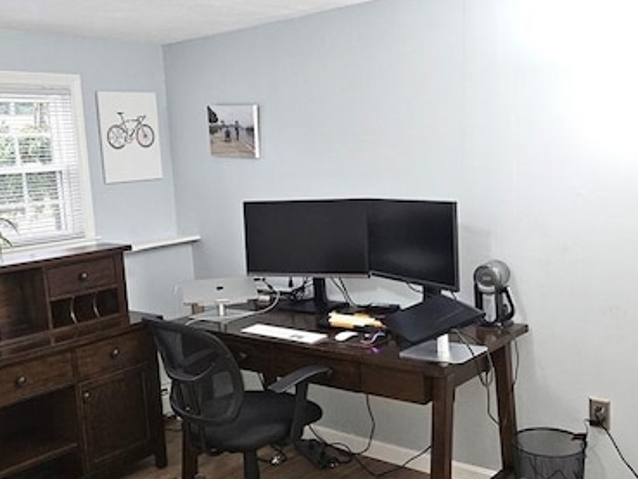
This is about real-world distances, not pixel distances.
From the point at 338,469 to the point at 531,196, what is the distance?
1.63 metres

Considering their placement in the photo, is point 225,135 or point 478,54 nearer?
point 478,54

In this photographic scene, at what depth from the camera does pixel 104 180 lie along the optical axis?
13.2 ft

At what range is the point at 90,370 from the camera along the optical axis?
3.36m

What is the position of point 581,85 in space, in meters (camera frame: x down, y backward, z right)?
(-0.58, -2.81, 1.00)

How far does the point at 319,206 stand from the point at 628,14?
1.49m

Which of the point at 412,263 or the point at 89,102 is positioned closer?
the point at 412,263

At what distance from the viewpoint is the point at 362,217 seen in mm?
3309

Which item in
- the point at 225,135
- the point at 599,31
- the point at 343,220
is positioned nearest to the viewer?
the point at 599,31

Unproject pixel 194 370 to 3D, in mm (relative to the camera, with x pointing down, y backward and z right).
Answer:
(500, -2761, -474)

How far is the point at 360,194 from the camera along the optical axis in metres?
3.53

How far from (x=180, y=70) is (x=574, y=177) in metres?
2.36

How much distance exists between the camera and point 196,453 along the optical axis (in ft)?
11.5

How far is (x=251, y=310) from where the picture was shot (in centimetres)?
358

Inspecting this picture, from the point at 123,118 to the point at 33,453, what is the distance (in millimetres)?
1863

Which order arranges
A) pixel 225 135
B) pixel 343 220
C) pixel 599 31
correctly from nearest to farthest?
pixel 599 31 < pixel 343 220 < pixel 225 135

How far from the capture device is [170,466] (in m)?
3.70

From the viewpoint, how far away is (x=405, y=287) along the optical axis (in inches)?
134

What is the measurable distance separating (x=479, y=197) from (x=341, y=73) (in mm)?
917

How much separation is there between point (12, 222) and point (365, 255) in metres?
1.80

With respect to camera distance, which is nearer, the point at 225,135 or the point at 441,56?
the point at 441,56

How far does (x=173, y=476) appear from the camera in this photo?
3.58m

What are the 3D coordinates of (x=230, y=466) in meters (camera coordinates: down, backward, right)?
(1.15, -3.67, -0.45)
